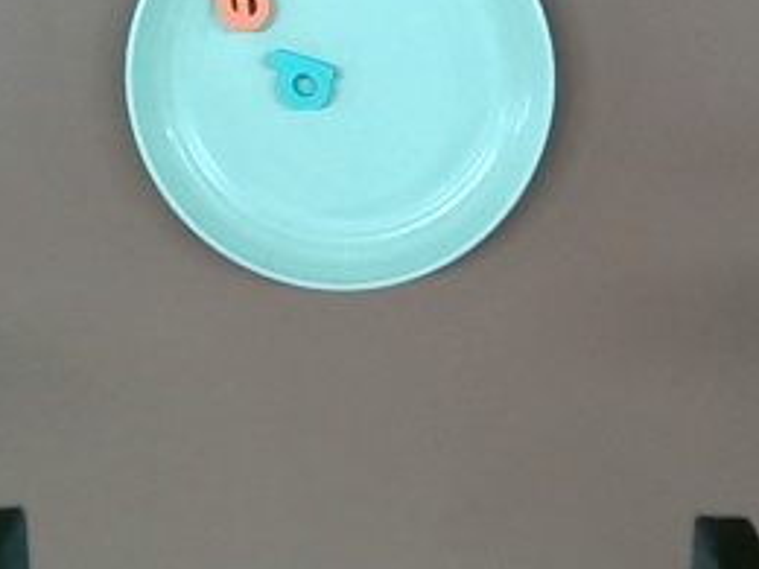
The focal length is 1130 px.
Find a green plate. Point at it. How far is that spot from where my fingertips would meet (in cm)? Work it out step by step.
Where the fingertips would meet: pixel (370, 541), depth ≈ 16.4 cm
Green plate: pixel (383, 191), depth ≈ 55.5 cm
Forward = object depth − fingertip depth = 55.5 − 16.4 = 39.1 cm
Right of the fingertips ≈ -1.9 cm
Down from the fingertips ≈ -3.0 cm
Total distance = √(forward² + right² + down²) = √(39.1² + (-1.9)² + (-3.0)²) = 39.3 cm
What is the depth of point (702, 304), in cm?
56.9
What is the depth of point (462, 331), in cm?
57.3
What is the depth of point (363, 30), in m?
0.540
